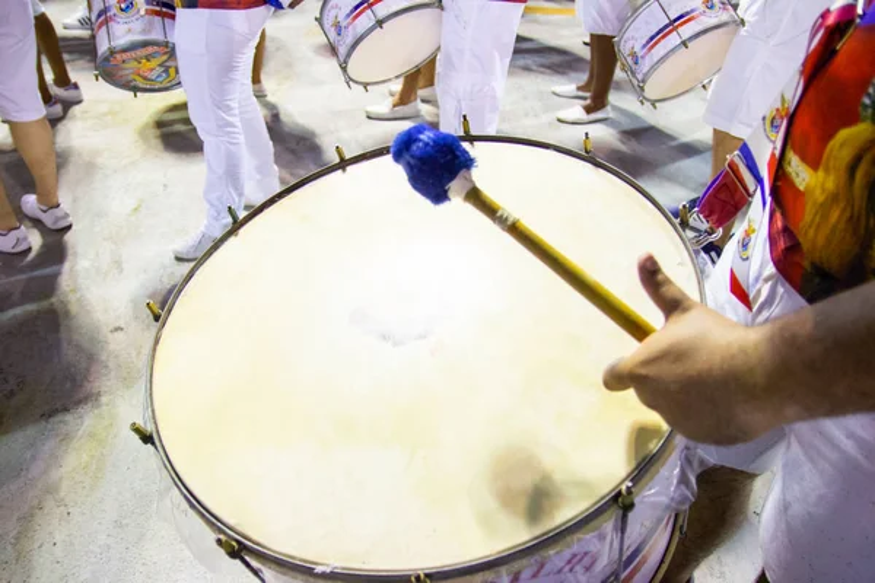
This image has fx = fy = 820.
Input: Please estimate how far the white drumhead at (410, 365) lies from the white shoe at (584, 115). In mm, please. Tell me briefly.
Output: About 2101 millimetres apart.
Input: Checking: how far is the wooden mallet shaft from my camera right now in mm? Answer in a sentence.
Output: The depth is 816 millimetres.
Input: camera to the drumstick distance pls
In mm, please. Tell me briefly.
Output: Close to 853 millimetres.
Input: Tell me if point (869, 190) is nearer to the camera than 1000 millimetres.
Output: yes
Input: From the camera, how far is the white shoe at (584, 115) in mm? Answer in a sentence.
Output: The white shoe at (584, 115) sits about 2852 millimetres away.
